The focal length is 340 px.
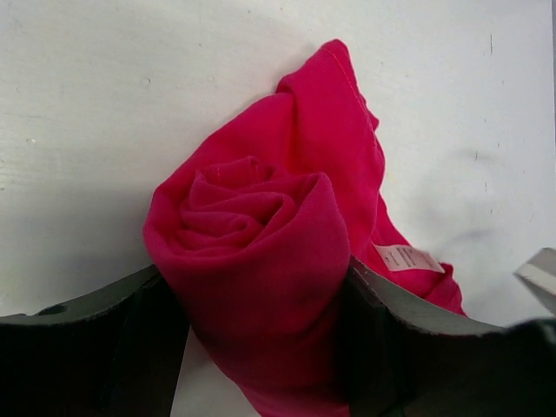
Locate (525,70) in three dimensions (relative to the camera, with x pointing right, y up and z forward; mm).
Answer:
(324, 182, 438)

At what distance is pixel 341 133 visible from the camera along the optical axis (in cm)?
18.7

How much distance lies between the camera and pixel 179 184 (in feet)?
0.451

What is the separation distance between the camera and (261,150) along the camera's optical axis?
0.525ft

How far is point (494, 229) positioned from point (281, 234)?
358mm

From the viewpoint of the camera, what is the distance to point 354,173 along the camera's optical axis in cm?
18.7

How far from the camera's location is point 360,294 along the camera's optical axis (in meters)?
0.094

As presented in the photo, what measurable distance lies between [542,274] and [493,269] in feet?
0.683

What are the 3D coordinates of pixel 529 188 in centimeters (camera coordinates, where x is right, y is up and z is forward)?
(33.3, 3.0, 44.3)

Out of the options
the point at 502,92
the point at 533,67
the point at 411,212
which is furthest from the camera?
the point at 533,67

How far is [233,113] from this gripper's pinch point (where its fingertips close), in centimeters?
6.9

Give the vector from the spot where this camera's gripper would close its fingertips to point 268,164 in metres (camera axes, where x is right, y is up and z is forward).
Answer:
(0.002, 0.039, 0.005)

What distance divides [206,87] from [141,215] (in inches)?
2.60

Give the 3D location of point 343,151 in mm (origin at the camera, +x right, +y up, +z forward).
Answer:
(36, 32, 185)

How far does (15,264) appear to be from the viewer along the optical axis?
4.48 inches

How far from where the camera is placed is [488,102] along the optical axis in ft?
1.189

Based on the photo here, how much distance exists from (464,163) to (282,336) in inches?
11.58

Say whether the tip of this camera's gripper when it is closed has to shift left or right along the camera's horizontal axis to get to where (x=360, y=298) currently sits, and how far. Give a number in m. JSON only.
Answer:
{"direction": "right", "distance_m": 0.029}

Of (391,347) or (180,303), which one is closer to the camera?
(391,347)

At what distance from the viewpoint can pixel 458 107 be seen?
31.7 cm

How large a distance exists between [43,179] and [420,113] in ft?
0.860

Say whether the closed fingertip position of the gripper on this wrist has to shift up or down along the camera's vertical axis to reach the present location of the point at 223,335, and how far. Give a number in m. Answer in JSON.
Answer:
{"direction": "down", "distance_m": 0.021}

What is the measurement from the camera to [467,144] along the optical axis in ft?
1.081

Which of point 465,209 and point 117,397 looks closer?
point 117,397

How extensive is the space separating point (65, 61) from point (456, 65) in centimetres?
32.3

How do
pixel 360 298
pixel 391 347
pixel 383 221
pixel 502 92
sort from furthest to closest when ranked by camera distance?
pixel 502 92, pixel 383 221, pixel 360 298, pixel 391 347

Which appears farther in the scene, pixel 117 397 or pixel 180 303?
pixel 180 303
